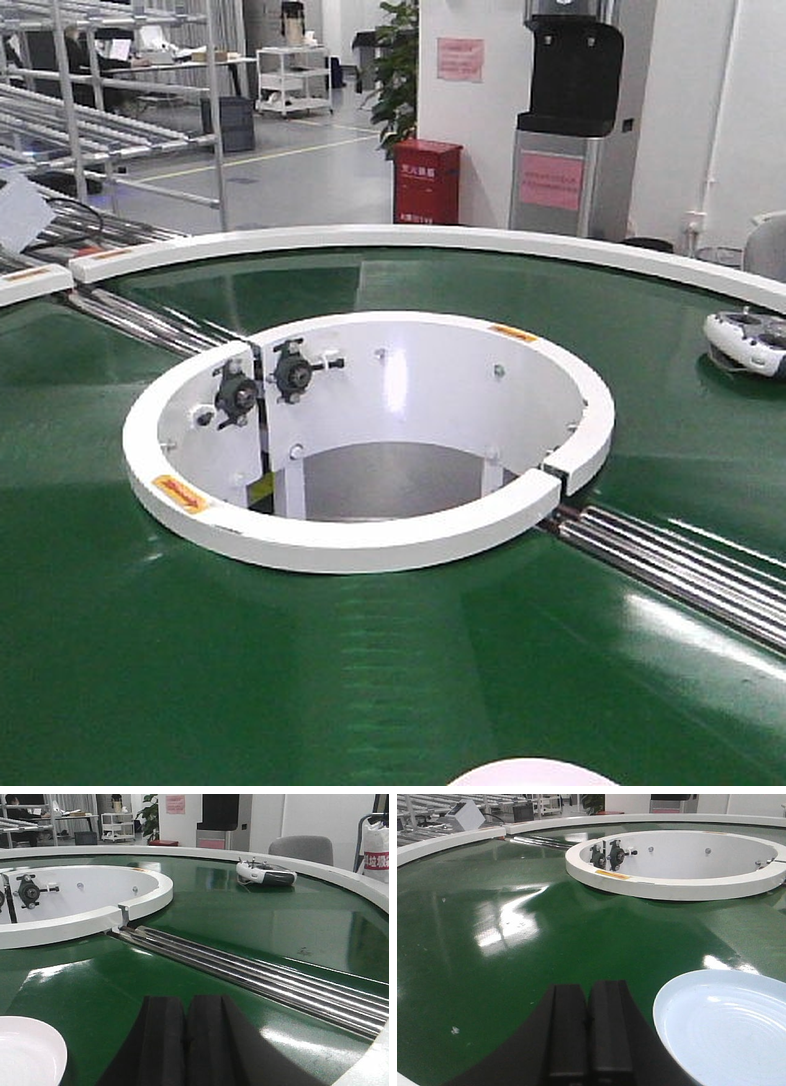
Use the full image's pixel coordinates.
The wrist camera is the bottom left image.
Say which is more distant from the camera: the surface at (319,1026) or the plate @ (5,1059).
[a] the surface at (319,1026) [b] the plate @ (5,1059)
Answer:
[a]
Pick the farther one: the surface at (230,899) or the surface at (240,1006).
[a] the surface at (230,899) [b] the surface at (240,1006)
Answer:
[a]
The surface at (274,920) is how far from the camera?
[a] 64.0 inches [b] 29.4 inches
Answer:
[b]
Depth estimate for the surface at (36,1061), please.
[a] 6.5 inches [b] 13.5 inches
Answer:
[b]
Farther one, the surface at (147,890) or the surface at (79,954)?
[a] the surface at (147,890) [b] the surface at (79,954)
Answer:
[a]
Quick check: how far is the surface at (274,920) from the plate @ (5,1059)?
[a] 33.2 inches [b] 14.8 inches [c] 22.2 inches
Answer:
[c]
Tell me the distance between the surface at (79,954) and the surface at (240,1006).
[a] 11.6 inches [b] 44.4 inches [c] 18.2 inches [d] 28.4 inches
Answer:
[a]
